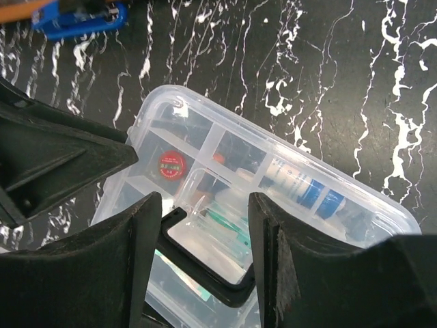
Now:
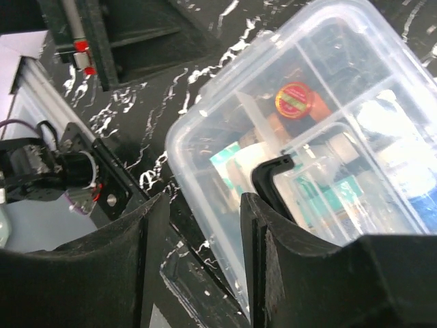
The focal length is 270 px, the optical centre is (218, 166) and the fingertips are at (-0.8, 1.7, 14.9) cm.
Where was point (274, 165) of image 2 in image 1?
[166, 221]
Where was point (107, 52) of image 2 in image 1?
[4, 197]
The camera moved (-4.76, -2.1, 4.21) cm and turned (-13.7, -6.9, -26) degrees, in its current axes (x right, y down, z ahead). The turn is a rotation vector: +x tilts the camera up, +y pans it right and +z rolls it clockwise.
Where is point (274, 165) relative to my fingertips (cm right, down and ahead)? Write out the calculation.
Same point in image 1: (166, 221)
Lens distortion: small
Without the rotation = (166, 221) rotated by (13.7, 6.9, 26) degrees = (195, 137)
Disparity in x = 195 - 274 = -79 px
Pixels from centre = 195 - 218 = -23 px
Depth = (focal length · move right - pixels from centre · move ahead) / disparity = (270 · (-4.76) - (-23) · 4.21) / (-79) = (-1285.2 - (-96.83)) / (-79) = -1188.37 / (-79) = 15.0 cm
Right of the camera = (x - centre x) · depth / focal length = (274 - 218) · 15.0 / 270 = 3.1 cm
Down from the camera = (y - centre y) · depth / focal length = (165 - 166) · 15.0 / 270 = -0.1 cm
Offset = (right, down, depth) - fingertips = (3.1, -0.1, 15.0) - (-0.8, 1.7, 14.9) = (3.9, -1.8, 0.1) cm
Is that point where the fingertips would close? maybe
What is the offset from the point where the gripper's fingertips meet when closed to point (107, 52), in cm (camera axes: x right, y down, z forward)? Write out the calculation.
Same point in image 1: (4, 197)
Lens distortion: too large to triangulate
Depth by eye ≈ 13.7 cm
Right of the camera = (x - centre x) · depth / focal length = (107 - 218) · 13.7 / 270 = -5.6 cm
Down from the camera = (y - centre y) · depth / focal length = (52 - 166) · 13.7 / 270 = -5.8 cm
Offset = (right, down, depth) - fingertips = (-5.6, -5.8, 13.7) - (-0.8, 1.7, 14.9) = (-4.8, -7.5, -1.2) cm
Is that point where the fingertips would close? no
